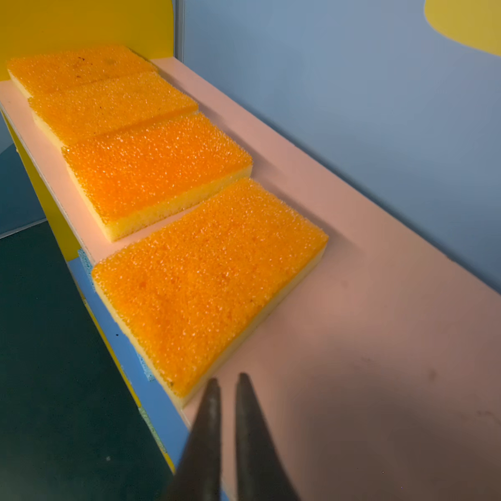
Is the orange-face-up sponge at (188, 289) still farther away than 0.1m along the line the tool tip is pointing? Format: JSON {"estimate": false}
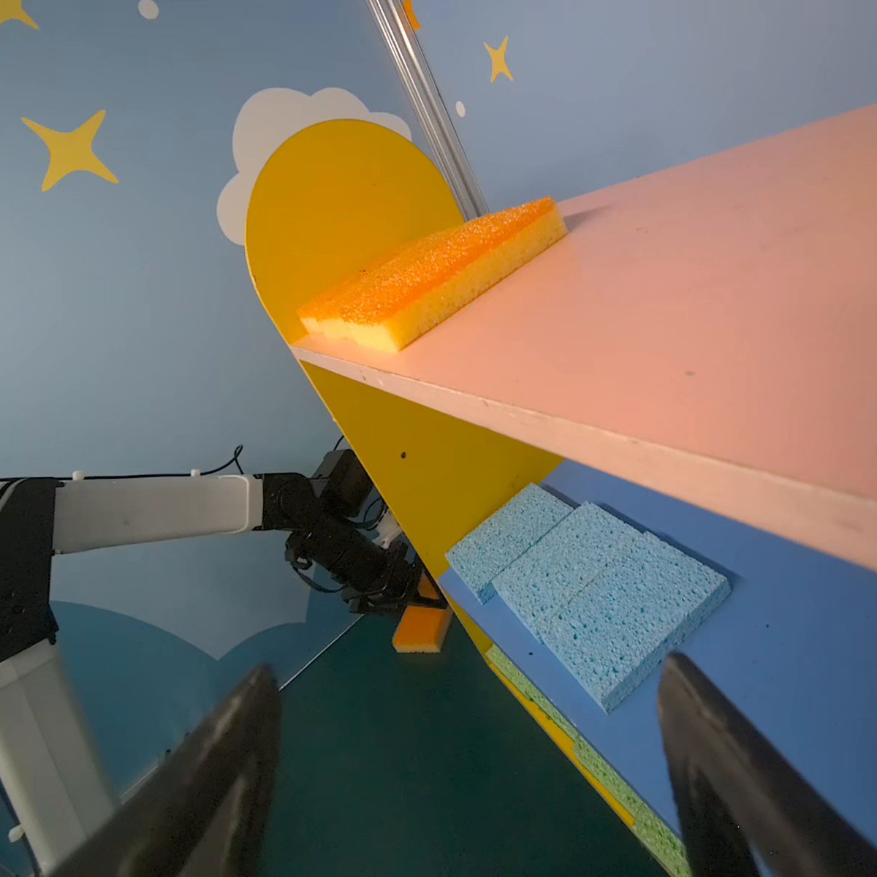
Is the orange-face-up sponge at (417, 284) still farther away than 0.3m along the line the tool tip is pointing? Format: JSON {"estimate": false}
